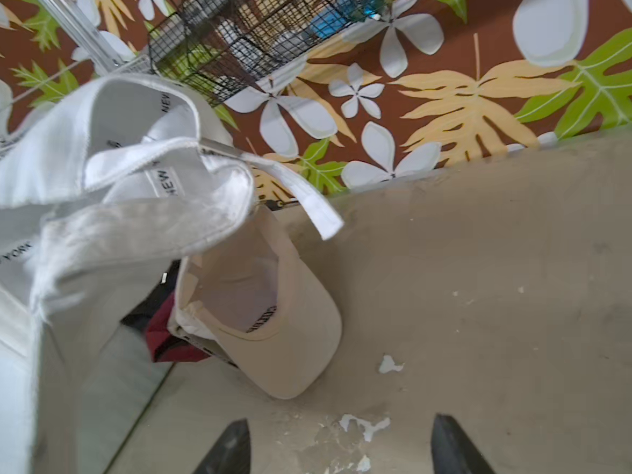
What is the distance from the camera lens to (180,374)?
0.65 metres

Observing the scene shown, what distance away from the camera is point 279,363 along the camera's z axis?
442 millimetres

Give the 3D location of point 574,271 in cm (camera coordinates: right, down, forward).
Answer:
(26.3, 3.2, 35.2)

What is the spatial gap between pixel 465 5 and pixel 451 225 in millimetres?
266

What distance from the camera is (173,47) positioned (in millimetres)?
670

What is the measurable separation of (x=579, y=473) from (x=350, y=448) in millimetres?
201

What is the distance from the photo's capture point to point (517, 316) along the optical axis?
357mm

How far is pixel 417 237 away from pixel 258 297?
25.2cm

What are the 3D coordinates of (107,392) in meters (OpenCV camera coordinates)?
(-0.324, 0.227, 0.589)

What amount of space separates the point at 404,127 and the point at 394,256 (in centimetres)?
22.6

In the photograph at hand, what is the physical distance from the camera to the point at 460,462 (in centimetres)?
7.4

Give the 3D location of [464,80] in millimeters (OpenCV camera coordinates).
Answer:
(219, -215, 518)

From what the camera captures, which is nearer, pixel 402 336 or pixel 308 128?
pixel 402 336

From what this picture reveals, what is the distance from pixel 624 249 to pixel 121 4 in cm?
85.7

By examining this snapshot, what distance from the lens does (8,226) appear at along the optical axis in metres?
0.23

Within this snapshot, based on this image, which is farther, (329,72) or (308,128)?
(308,128)

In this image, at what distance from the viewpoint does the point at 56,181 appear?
0.613 feet

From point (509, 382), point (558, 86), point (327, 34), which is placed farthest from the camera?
point (558, 86)

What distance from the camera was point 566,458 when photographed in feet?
0.87

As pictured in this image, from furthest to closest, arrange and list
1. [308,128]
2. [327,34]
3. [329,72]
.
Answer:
[308,128] → [329,72] → [327,34]

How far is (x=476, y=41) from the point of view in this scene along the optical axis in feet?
1.55

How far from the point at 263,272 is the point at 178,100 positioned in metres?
0.39

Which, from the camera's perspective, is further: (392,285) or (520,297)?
(392,285)
